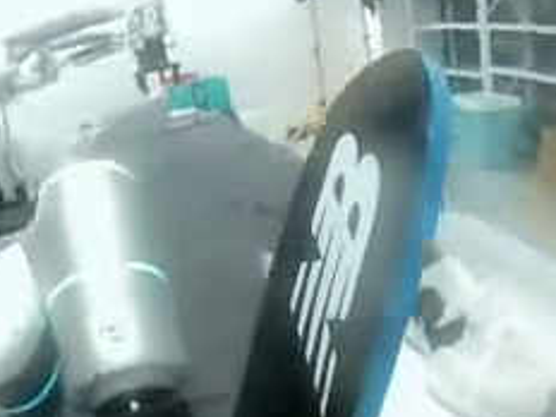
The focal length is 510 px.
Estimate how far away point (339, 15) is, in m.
4.263
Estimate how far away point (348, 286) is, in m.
0.118
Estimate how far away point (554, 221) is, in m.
2.611
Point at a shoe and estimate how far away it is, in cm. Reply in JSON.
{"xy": [485, 372], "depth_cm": 44.8}
